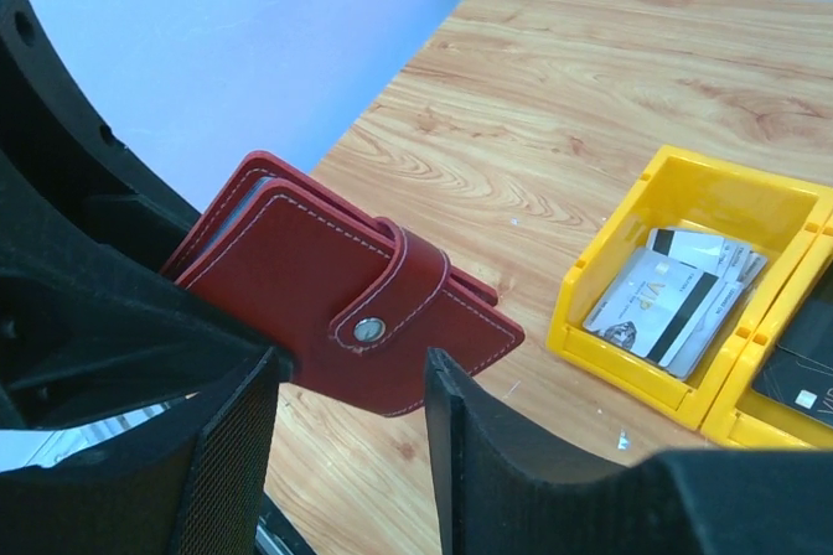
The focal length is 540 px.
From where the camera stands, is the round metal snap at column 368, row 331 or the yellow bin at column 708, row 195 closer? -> The round metal snap.
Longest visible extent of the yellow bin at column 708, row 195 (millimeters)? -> 182 millimeters.
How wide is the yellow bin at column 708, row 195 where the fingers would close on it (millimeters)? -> 118 millimeters.
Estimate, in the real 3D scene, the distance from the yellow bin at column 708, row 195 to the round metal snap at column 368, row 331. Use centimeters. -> 37.6 centimeters.
